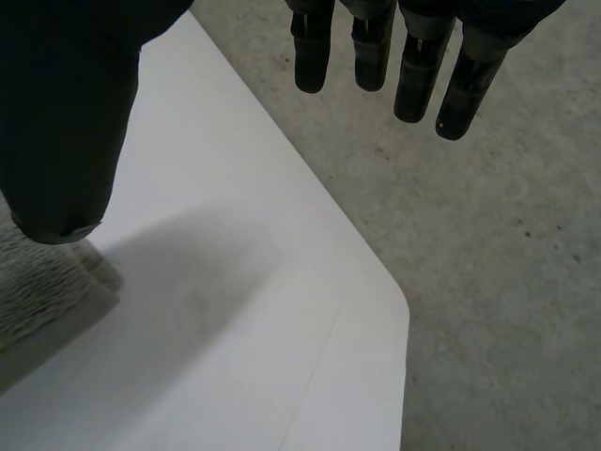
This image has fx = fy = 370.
depth of point x=507, y=375 Answer: 24.4 inches
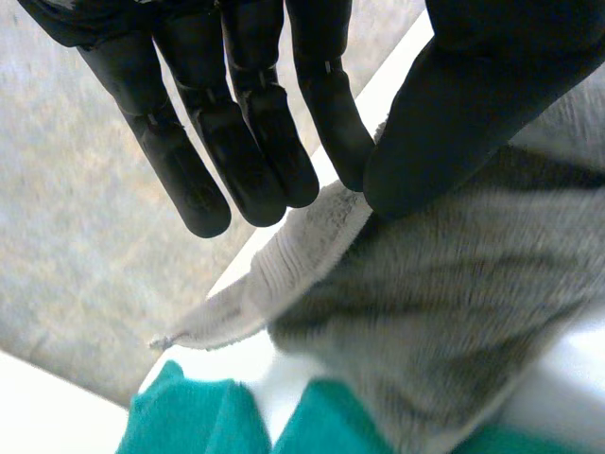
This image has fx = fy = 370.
depth of point x=331, y=428 Answer: 7.3 inches
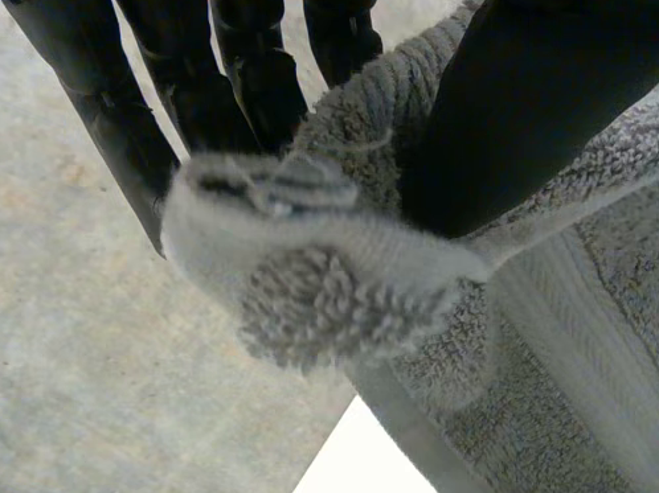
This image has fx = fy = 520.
depth of point x=23, y=399 Answer: 20.7 inches
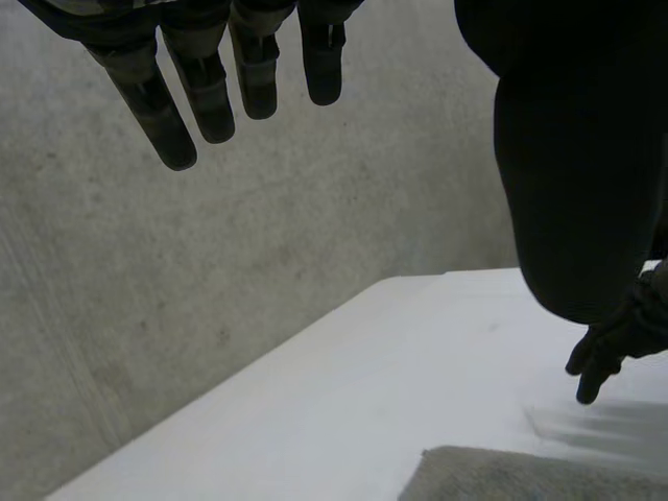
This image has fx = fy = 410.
depth of point x=385, y=344 Answer: 25.1 inches
